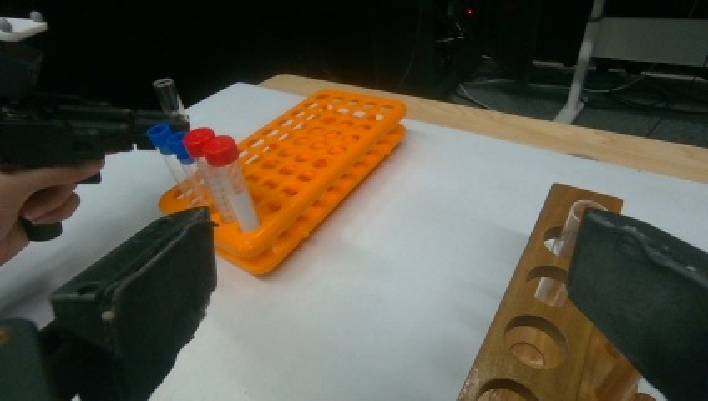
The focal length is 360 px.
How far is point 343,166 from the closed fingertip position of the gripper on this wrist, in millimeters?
217

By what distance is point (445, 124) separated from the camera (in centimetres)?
47.9

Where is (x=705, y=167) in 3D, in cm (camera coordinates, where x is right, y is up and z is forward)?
(34.3, 3.1, 35.2)

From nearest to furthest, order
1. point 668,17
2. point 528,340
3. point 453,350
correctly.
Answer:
point 528,340 → point 453,350 → point 668,17

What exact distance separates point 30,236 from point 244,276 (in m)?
0.170

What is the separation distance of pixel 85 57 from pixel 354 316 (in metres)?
1.060

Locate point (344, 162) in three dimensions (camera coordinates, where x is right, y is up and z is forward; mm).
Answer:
(-8, 33, 328)

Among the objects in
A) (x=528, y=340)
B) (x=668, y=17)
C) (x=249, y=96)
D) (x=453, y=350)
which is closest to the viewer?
(x=528, y=340)

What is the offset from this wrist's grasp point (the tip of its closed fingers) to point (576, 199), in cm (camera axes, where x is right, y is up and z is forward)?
(11.3, 0.7, 8.4)

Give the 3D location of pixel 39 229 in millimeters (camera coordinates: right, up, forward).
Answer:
(-248, -24, 285)

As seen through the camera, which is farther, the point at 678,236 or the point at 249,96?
the point at 249,96

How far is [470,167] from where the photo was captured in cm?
37.0

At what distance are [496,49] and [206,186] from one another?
1.889 metres

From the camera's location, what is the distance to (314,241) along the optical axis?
1.050 feet

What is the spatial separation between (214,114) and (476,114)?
1.268 ft

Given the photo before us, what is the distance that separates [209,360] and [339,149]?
20.6 centimetres

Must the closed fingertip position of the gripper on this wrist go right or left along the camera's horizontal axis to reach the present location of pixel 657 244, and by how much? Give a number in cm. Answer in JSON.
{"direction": "right", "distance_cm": 4.7}

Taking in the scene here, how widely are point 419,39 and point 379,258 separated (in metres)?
1.420

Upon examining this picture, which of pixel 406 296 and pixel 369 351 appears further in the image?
pixel 406 296

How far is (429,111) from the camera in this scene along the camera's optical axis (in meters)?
0.512

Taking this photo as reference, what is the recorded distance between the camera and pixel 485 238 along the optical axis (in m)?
0.296

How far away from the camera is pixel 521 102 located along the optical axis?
5.557 ft

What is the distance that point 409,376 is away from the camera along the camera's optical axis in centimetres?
22.1

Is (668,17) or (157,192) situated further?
(668,17)

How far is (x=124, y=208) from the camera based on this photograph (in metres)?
0.398

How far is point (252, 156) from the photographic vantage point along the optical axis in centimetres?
35.5

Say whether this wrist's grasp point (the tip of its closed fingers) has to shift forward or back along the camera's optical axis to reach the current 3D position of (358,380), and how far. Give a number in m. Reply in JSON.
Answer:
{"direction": "forward", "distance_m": 0.111}
